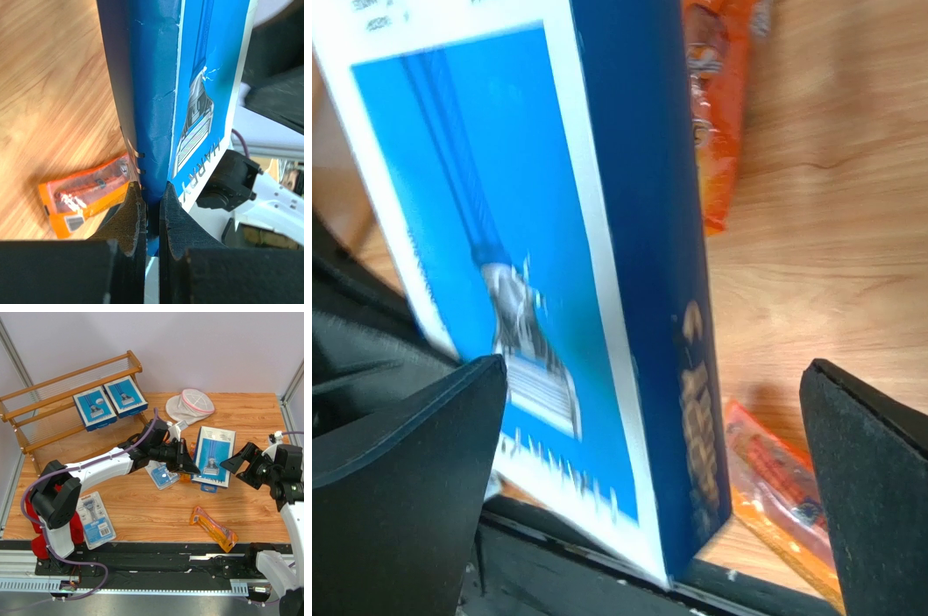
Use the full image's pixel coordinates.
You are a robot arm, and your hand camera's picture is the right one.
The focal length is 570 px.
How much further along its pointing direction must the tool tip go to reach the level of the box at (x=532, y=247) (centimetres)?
2.0 cm forward.

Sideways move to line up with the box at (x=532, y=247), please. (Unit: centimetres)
It's 3.0 cm to the left.

